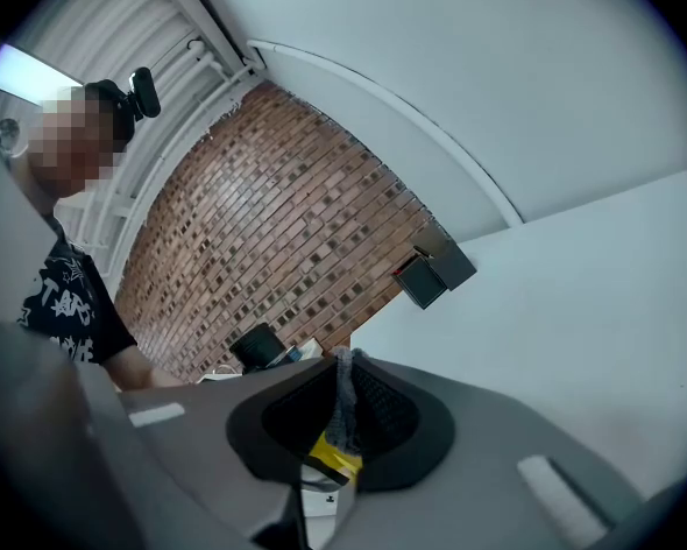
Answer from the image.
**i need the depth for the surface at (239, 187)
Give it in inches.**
About 33 in.

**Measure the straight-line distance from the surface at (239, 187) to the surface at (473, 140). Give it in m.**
It comes to 1.06 m.

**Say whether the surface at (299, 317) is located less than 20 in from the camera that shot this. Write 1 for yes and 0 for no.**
0

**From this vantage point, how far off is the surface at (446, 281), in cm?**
It's 38 cm away.

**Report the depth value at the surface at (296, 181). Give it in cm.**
It's about 81 cm away.

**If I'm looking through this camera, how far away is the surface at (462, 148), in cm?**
Its depth is about 34 cm.

